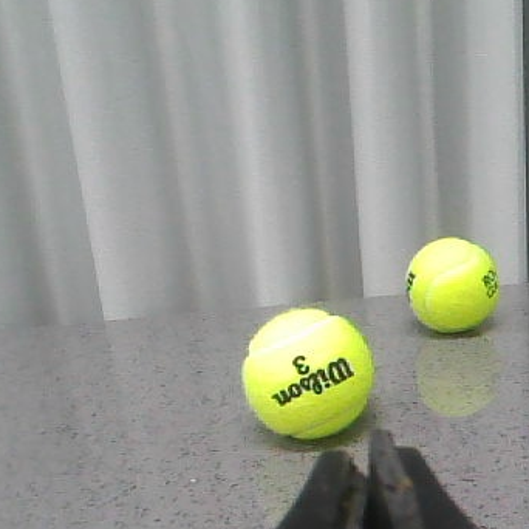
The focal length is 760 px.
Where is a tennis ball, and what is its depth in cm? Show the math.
Position in the image: (310, 364)
Opposite edges: (290, 434), (325, 311)
Apparent size = sqrt((325 - 290)^2 + (434 - 311)^2) = 128 px
Physical size: about 6.4 cm
Distance from the camera = focal length * physical size / apparent size = 760 * 6.4 / 128 = 38.0 cm
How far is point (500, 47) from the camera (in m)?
0.606
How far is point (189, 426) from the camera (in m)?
0.420
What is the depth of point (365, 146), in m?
0.620
